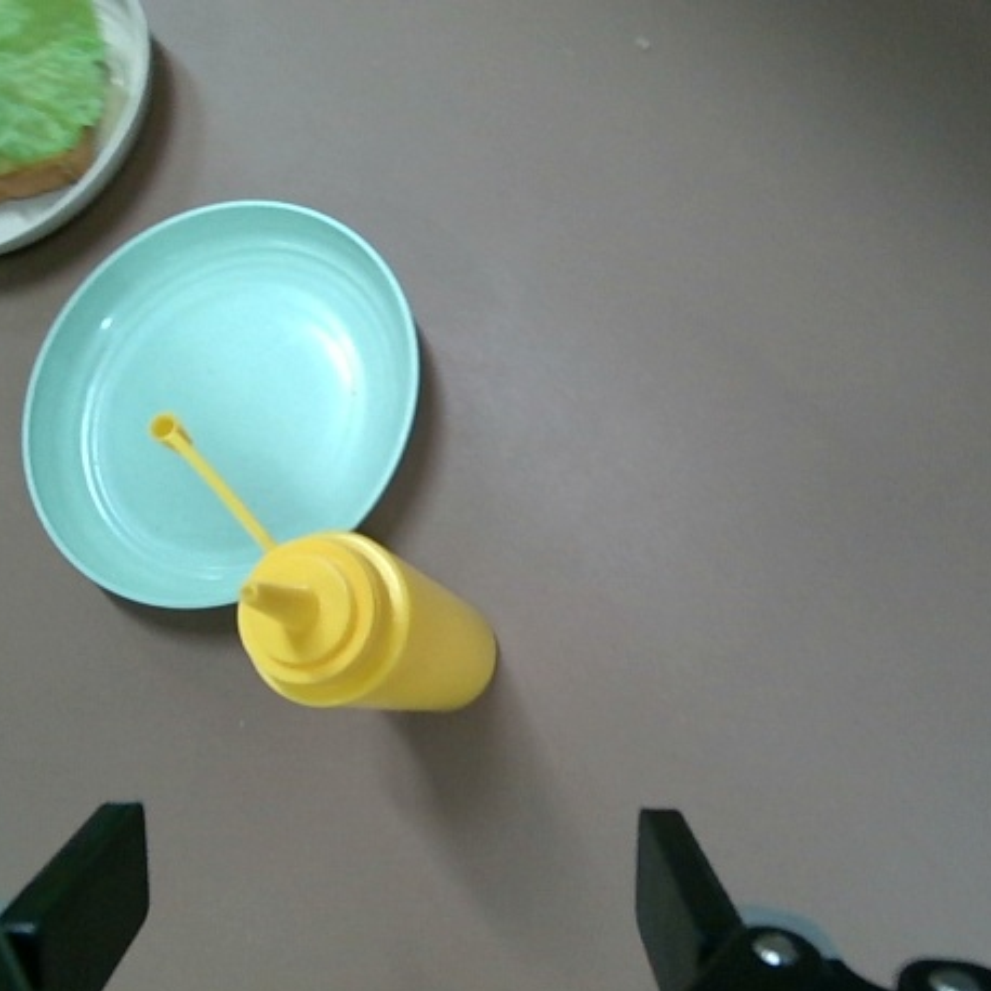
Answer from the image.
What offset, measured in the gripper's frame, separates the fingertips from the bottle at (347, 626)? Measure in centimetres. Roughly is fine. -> 2 to the left, 3 up and 5 forward
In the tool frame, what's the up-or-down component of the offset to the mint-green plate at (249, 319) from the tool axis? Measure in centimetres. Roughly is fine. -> 13 up
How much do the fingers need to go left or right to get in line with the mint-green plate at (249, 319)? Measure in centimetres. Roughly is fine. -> 9 to the left
